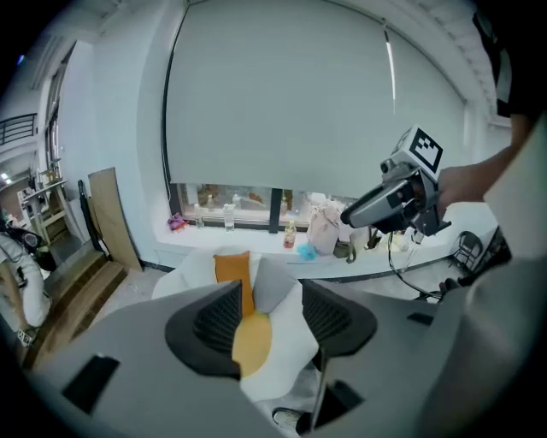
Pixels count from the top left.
Q: What is the distance between the camera and the point at (222, 260)? Use inches.
A: ~24.0 in
Q: What is the distance between the camera and the point at (205, 190)? Use inches.
A: ~47.9 in
Q: What is the distance between the camera and the point at (300, 218)? Use inches.
A: ~49.5 in
Q: What is the distance between the camera and the point at (340, 152)? Use inches.
A: ~30.8 in
Q: What is the distance between the camera and the point at (249, 308)? Use inches.
A: ~25.4 in
Q: What is the distance between the camera and the point at (278, 184)? Use inches.
A: ~35.7 in
Q: What's the length of the vector from the point at (222, 260) to the point at (249, 308)? Use inches.
A: ~12.9 in
Q: How far into the scene is the point at (270, 119), counting from the camera? Use inches.
A: ~28.2 in
